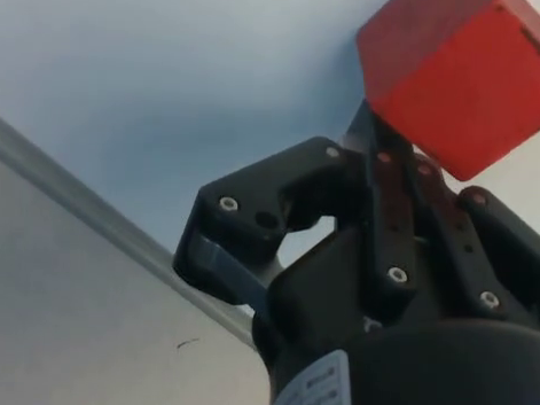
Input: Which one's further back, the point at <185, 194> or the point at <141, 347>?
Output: point at <141, 347>
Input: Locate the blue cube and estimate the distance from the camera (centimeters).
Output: Not visible
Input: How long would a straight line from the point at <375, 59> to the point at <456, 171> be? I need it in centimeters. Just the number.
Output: 4.9
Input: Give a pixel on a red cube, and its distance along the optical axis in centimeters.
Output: <464, 60>, 20.7 cm
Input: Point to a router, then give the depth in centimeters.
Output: No router in view
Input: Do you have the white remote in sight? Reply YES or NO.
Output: NO
